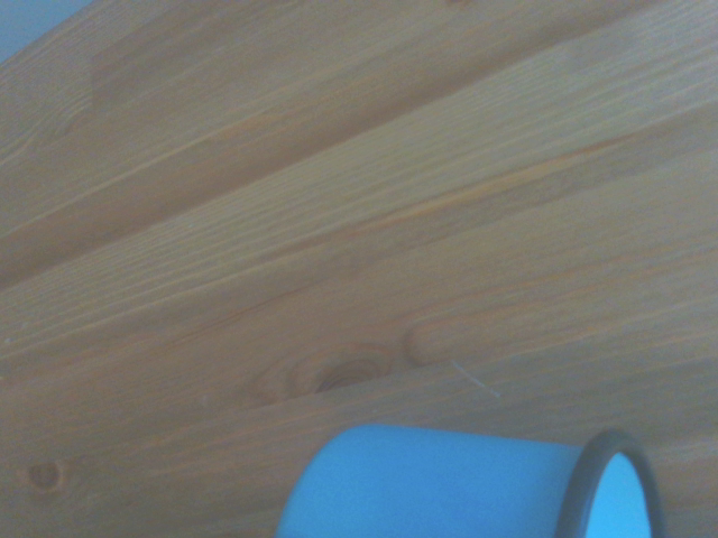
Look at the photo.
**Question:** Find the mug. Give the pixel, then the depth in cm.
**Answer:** (449, 482), 16.5cm

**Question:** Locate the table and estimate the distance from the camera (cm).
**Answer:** (337, 223), 28.3cm

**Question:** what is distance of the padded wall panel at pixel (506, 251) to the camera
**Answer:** The camera can't see the padded wall panel from here.

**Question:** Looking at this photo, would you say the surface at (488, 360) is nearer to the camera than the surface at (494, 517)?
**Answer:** nope

